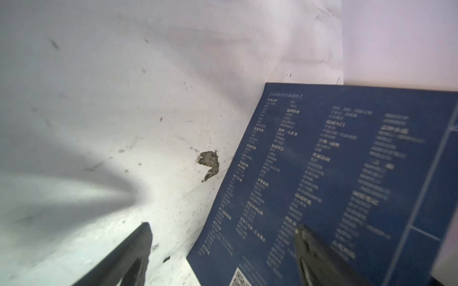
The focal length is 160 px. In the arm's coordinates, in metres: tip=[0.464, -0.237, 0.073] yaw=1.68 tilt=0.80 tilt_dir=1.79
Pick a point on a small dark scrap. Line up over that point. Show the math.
Small dark scrap: pixel (207, 159)
Where the gripper would land: (177, 192)
Error right in the image ≈ 0.030 m
Error up in the image ≈ 0.017 m
Image right, in the arm's axes = (cos(yaw), sin(yaw)) = (cos(1.68), sin(1.68)) = (-0.109, 0.994)
Image up, in the arm's axes = (-sin(yaw), cos(yaw)) = (-0.994, -0.109)
Move = error right × image right + error up × image up = 0.030 × (-0.109, 0.994) + 0.017 × (-0.994, -0.109) = (-0.020, 0.028) m
New position = tip + move = (0.464, -0.237) + (-0.020, 0.028) = (0.444, -0.209) m
Distance to move = √((-0.020)² + 0.028²) = 0.034 m
Lined up already (within 0.02 m)? 0.034 ≥ 0.02, so no
